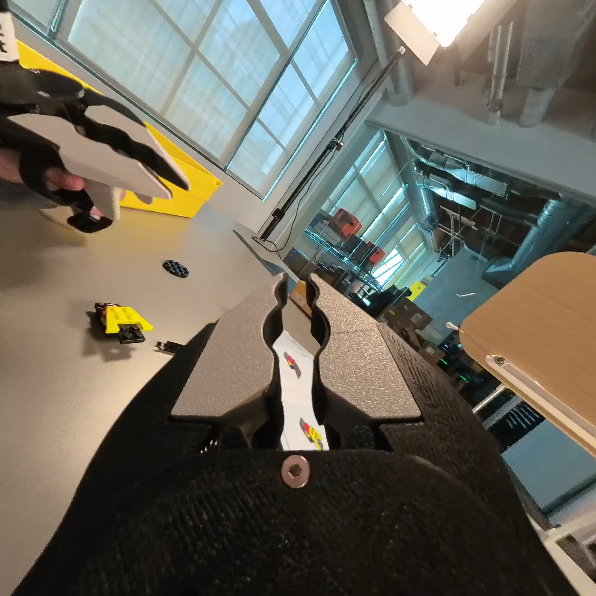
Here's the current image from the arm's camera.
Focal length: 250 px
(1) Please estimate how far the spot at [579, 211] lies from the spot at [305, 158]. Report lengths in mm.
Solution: 3274 millimeters
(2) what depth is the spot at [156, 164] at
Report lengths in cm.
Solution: 18.2 centimeters
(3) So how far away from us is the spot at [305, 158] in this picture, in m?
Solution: 3.487 meters
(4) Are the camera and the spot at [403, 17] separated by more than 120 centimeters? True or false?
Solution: false
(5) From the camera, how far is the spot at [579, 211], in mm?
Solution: 2794 millimeters
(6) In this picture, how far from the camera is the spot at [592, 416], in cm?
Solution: 29.6 centimeters
